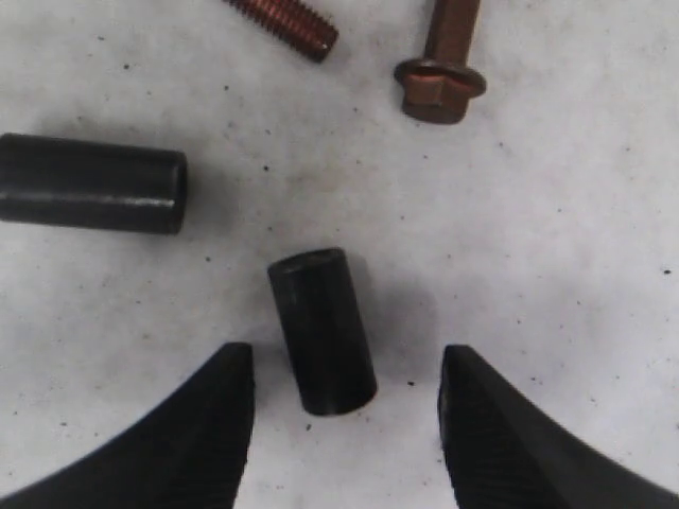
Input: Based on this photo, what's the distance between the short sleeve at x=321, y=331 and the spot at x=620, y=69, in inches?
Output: I get 3.8 in.
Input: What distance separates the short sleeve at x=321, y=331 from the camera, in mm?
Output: Its depth is about 112 mm.
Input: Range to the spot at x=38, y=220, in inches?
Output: Looks like 4.0 in.
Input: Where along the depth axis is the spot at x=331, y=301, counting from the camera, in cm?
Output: Roughly 11.1 cm.
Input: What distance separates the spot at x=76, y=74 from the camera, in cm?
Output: 11.1 cm from the camera.
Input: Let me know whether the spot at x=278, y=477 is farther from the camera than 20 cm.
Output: No
